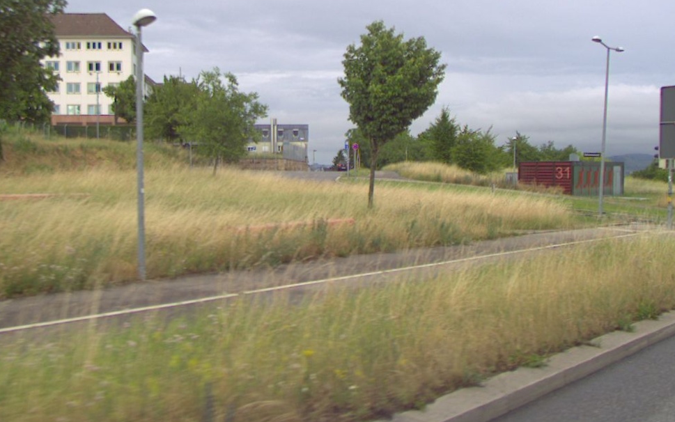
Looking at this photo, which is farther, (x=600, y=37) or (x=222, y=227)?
(x=600, y=37)

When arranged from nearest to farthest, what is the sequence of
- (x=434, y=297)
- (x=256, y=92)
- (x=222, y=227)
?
(x=434, y=297) < (x=222, y=227) < (x=256, y=92)

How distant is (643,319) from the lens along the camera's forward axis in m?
7.89

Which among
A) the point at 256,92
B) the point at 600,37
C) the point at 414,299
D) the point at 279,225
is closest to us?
the point at 414,299

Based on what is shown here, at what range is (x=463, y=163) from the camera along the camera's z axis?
7086 cm

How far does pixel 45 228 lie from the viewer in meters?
10.6

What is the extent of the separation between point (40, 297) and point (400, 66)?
14.4 meters

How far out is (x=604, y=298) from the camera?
8.01 metres

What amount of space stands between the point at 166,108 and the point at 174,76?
5.69 m

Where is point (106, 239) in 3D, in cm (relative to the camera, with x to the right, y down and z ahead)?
(-402, 49, 1167)

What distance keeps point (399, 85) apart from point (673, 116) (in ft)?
23.5

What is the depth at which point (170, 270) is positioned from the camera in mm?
11149

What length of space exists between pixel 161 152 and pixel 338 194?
35479 mm

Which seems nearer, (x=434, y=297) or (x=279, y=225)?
(x=434, y=297)

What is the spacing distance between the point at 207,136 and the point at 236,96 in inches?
108

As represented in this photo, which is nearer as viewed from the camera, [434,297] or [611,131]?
[434,297]

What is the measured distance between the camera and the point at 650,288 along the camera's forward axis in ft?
29.8

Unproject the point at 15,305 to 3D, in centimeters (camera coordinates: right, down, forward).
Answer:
(-416, 118, 858)

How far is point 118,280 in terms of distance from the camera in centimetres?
1046

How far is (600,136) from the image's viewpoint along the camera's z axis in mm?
35870

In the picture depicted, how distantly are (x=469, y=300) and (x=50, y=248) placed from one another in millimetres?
6441

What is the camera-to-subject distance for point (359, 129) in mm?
22226

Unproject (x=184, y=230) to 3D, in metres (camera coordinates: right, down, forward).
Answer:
(-2.78, 0.35, 12.33)
